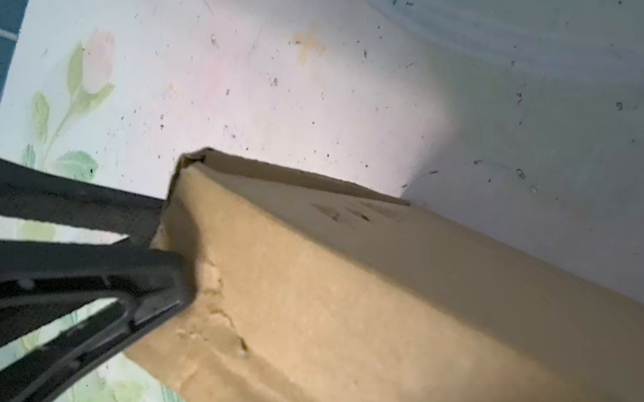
The z-distance from the camera to the surface at (6, 22) is 50.7 cm.
Looking through the camera, the surface at (26, 39) is about 45.2 cm away.
The actual distance between the surface at (585, 80) and the surface at (385, 357) is close to 18.9 cm.
In the depth comparison of the surface at (145, 110) and the surface at (385, 357), the closer one is the surface at (385, 357).
In this image, the depth of the surface at (99, 221) is roughly 12.7 cm.
Taking depth into account, the surface at (145, 110) and the surface at (236, 36) are 9.2 cm apart.
